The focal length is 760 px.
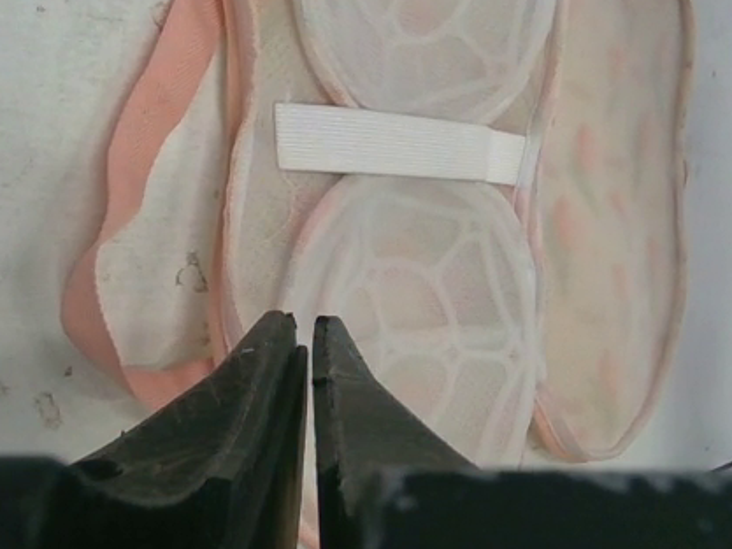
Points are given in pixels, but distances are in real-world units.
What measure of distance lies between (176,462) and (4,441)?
0.154 meters

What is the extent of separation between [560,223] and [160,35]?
0.238 m

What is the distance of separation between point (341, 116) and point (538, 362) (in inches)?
6.30

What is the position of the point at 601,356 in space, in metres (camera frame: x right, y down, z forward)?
(0.125, 0.044, 0.414)

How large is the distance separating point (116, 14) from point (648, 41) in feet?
1.118

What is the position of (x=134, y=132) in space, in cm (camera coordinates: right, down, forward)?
(-7.0, -4.3, 22.4)

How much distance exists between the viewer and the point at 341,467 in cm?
7.6

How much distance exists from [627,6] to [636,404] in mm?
227

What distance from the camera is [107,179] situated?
0.219 m

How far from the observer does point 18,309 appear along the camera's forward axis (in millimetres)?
204

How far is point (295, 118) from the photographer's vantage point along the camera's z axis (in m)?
0.258

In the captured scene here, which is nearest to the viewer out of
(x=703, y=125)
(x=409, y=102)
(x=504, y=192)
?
(x=409, y=102)

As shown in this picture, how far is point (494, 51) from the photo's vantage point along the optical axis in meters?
0.316

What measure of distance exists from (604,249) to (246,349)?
0.343 m

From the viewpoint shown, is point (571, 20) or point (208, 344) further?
point (571, 20)

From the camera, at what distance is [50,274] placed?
210 millimetres

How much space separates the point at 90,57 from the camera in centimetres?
21.2

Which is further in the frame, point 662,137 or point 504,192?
point 662,137

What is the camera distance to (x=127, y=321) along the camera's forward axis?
9.00 inches

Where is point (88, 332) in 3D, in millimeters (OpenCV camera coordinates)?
(-80, 17, 215)

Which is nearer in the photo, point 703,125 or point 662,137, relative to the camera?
point 662,137

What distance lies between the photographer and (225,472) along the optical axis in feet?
0.243

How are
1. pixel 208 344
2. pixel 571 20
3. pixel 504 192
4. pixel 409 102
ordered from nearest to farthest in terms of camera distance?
1. pixel 208 344
2. pixel 409 102
3. pixel 504 192
4. pixel 571 20
